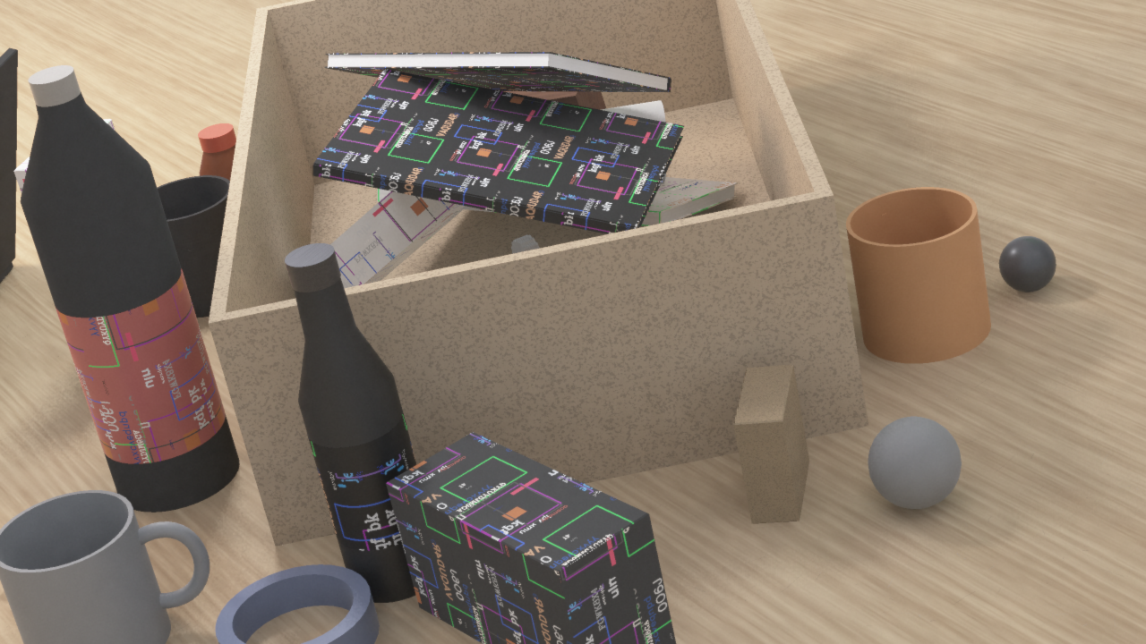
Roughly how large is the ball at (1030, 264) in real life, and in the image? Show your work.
Actual span ≈ 3.9 cm
Endpoints: (999, 264), (1056, 264)
Span in the image = 1056 − 999 = 57 px
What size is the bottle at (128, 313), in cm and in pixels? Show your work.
Actual span ≈ 31.7 cm
Endpoints: (46, 68), (192, 504)
Span in the image = √((192 − 46)² + (504 − 68)²) = 460 px
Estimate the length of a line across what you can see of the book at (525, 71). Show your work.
Actual span ≈ 25.4 cm
Endpoints: (327, 68), (653, 73)
Span in the image = √((653 − 327)² + (73 − 68)²) = 326 px
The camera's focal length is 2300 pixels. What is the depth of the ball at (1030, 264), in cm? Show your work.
Distance = focal length × actual span ÷ span in the image = 2300 × 3.9 ÷ 57 = 157.4 cm
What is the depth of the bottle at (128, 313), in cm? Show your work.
Distance = focal length × actual span ÷ span in the image = 2300 × 31.7 ÷ 460 = 158.5 cm
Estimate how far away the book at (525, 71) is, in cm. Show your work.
Distance = focal length × actual span ÷ span in the image = 2300 × 25.4 ÷ 326 = 179.2 cm
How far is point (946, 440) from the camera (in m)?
1.393
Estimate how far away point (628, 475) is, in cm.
151.6
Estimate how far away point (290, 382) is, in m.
1.467
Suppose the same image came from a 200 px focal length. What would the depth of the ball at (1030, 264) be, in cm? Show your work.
Distance = focal length × actual span ÷ span in the image = 200 × 3.9 ÷ 57 = 13.7 cm
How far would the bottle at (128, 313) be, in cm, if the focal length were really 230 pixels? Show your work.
Distance = focal length × actual span ÷ span in the image = 230 × 31.7 ÷ 460 = 15.8 cm
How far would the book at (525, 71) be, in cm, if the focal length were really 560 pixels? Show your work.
Distance = focal length × actual span ÷ span in the image = 560 × 25.4 ÷ 326 = 43.6 cm
